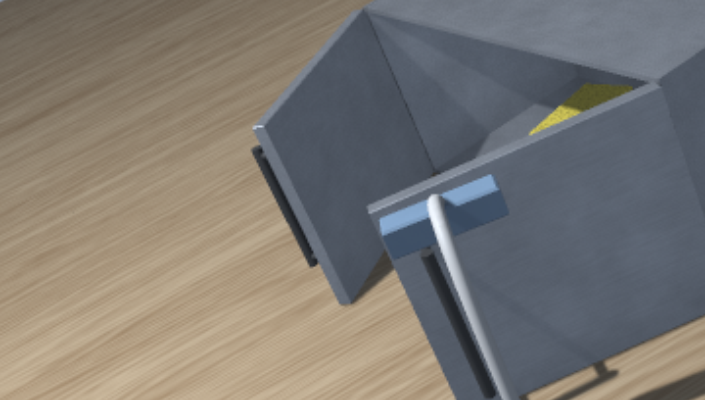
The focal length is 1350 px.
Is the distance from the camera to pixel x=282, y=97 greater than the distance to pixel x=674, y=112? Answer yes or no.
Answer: yes
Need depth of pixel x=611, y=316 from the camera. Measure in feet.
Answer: 3.7
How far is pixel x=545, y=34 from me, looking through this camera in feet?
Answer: 4.0
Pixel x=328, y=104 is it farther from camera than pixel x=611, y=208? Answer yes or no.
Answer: yes
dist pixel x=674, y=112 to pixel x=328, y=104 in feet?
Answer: 1.4
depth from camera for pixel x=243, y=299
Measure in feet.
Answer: 4.9
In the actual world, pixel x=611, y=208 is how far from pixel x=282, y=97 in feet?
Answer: 1.3
